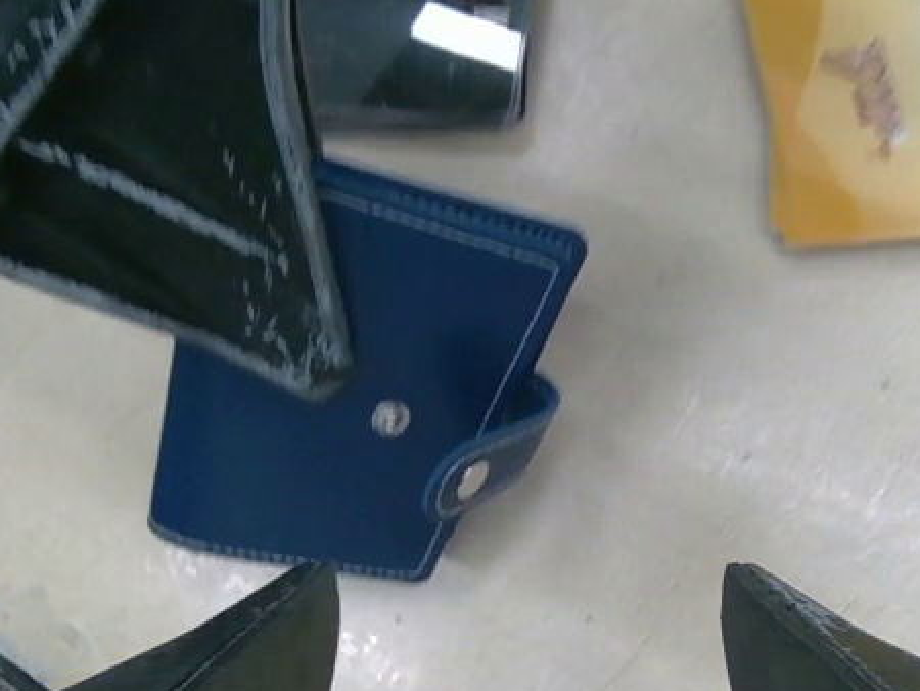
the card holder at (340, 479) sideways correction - 4.5 cm to the left
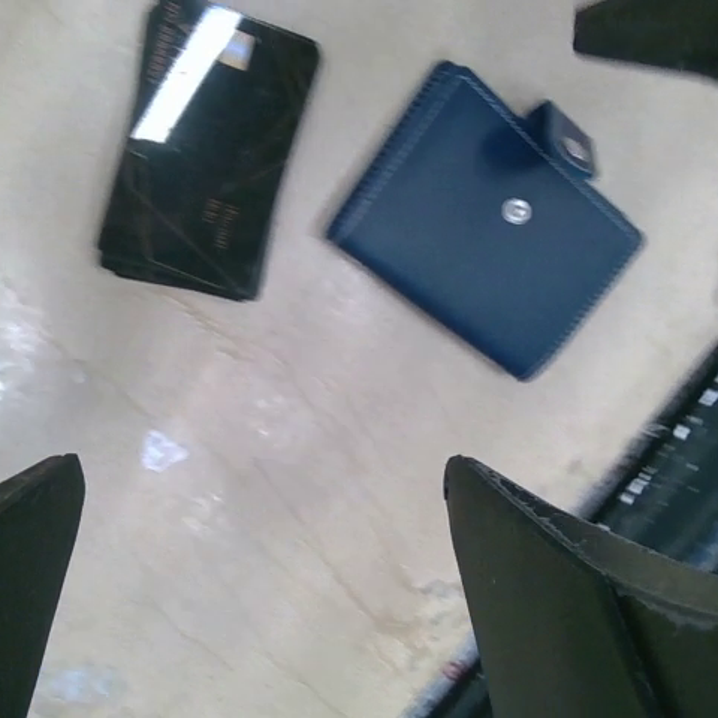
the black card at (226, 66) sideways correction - 1.4 cm to the left
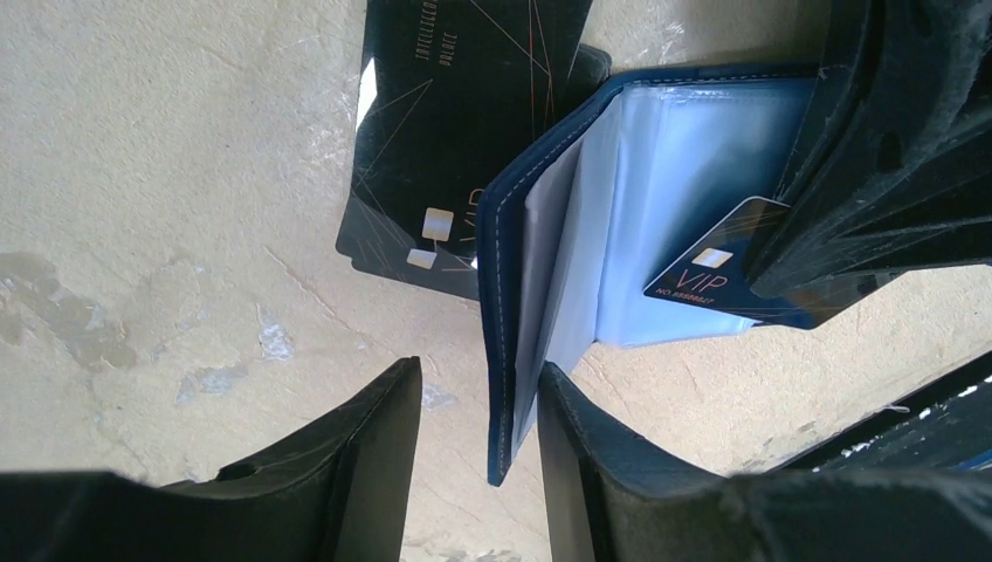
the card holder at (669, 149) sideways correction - 5.7 cm to the right
